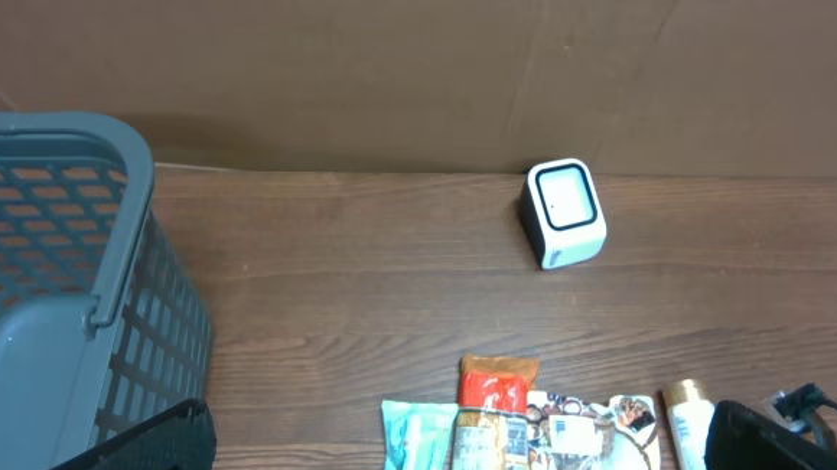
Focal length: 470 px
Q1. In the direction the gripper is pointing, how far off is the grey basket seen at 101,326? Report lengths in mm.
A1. Roughly 181 millimetres

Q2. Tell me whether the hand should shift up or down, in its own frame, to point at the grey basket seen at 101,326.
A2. Down

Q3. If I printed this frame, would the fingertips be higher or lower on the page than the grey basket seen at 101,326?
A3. Lower

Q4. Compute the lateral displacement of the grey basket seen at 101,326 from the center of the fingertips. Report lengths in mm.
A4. Left by 230 millimetres

